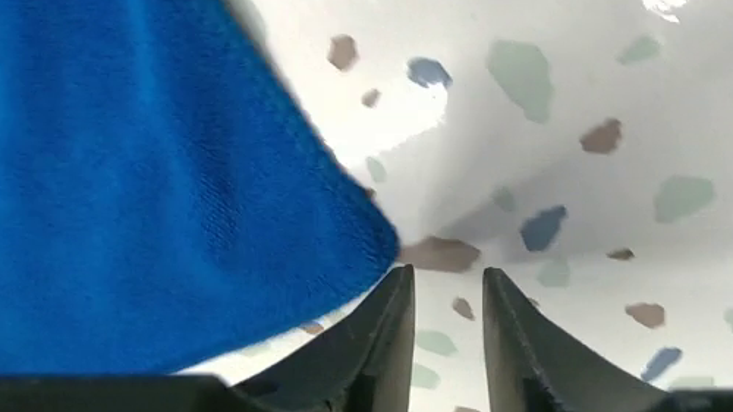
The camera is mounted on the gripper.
(1) to reach the blue towel located at [166, 217] do the jaws go right?
Solution: Nope
(2) How far past the fingertips, in the pointing direction, is the blue towel located at [166, 217], in mm? Number only.
Solution: 25
